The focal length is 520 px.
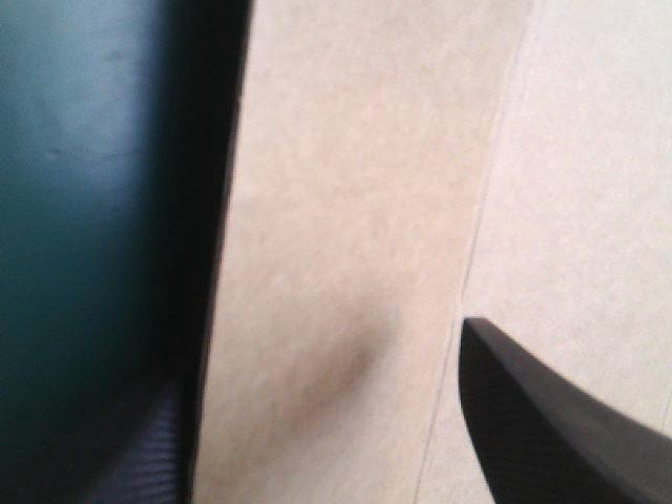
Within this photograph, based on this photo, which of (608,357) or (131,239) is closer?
(131,239)

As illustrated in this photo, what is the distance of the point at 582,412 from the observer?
0.08m

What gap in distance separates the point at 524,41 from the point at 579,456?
123 mm

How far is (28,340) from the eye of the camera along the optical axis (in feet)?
0.35

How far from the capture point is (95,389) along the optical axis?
0.378 feet

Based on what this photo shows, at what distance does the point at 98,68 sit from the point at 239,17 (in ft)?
0.10

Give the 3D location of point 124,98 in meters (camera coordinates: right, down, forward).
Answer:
(-0.041, -0.025, 0.104)

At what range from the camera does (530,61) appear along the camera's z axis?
15.7 centimetres

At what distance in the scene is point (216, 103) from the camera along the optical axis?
113 mm

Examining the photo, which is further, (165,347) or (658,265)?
(658,265)

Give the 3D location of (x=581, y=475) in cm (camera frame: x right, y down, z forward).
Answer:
(3.0, 3.0, 6.4)

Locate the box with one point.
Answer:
[347,210]

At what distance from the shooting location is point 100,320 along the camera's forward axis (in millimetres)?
112

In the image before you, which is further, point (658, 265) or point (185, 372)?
point (658, 265)

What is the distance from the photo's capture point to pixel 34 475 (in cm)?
6.7

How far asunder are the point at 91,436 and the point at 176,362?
0.02m

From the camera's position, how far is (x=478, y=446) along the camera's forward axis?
0.11 m

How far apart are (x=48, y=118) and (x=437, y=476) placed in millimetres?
166
